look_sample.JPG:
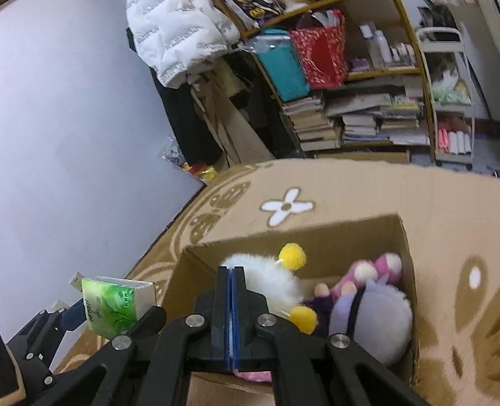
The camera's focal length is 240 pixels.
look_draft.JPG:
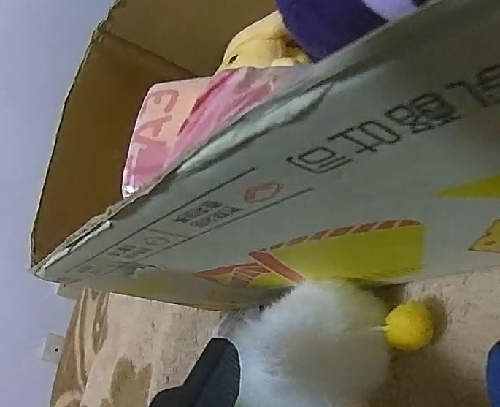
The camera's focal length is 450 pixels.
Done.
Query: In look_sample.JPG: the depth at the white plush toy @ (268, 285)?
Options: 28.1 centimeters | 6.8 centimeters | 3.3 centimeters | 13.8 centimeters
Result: 13.8 centimeters
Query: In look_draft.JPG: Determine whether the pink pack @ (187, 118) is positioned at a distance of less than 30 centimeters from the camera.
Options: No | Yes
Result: Yes
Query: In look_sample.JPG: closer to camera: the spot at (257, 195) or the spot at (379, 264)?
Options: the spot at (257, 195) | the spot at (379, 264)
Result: the spot at (379, 264)
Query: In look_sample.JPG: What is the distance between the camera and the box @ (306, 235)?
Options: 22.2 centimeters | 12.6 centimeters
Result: 22.2 centimeters
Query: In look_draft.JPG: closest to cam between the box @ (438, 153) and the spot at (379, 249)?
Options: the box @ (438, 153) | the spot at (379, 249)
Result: the box @ (438, 153)
